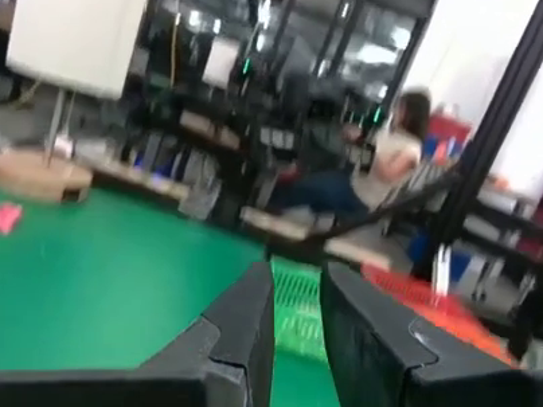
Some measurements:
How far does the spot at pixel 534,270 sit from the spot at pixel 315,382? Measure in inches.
22.7in.
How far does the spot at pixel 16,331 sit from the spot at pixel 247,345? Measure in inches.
14.5in.
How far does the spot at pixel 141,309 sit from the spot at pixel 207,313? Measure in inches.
16.1in.
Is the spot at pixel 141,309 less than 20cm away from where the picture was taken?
No.
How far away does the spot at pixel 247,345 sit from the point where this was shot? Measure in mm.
64mm.
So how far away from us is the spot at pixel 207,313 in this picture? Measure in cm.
7.6cm.
